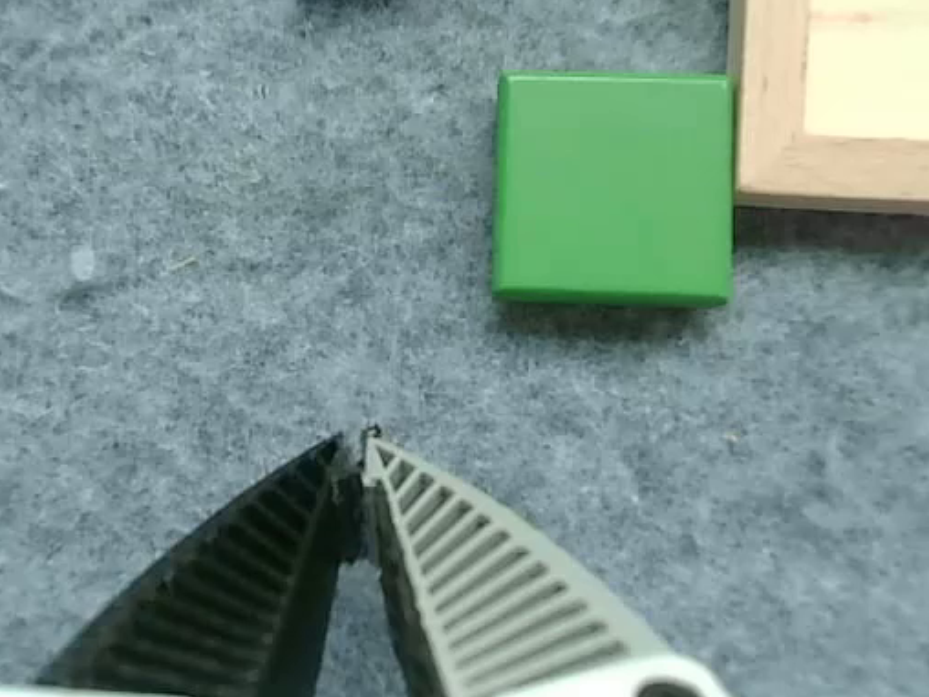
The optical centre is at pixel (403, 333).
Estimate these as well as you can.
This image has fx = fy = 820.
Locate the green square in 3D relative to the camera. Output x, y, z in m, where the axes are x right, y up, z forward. [0.032, 0.018, 0.124]
